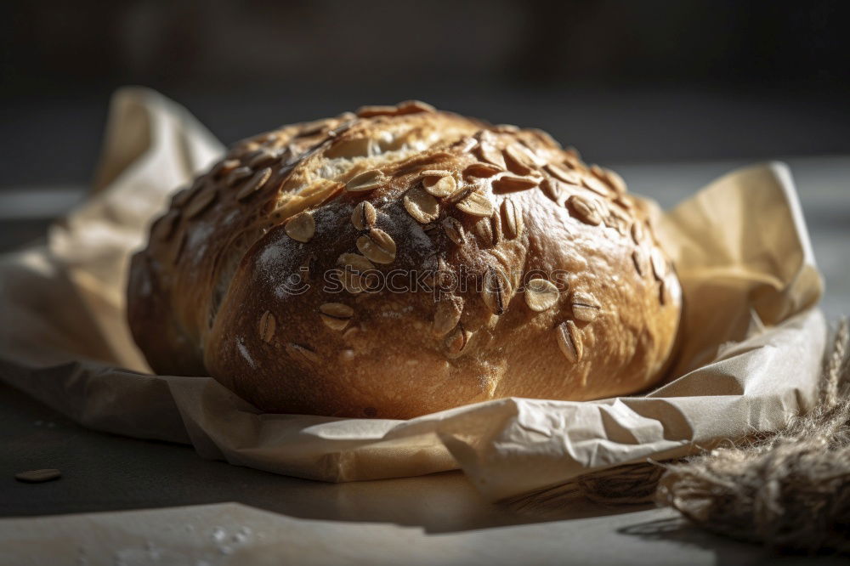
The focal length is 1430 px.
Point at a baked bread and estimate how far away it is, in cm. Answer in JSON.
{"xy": [404, 271], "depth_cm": 45.7}
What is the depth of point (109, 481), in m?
0.45
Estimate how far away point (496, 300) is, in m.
0.46
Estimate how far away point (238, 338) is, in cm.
47.2
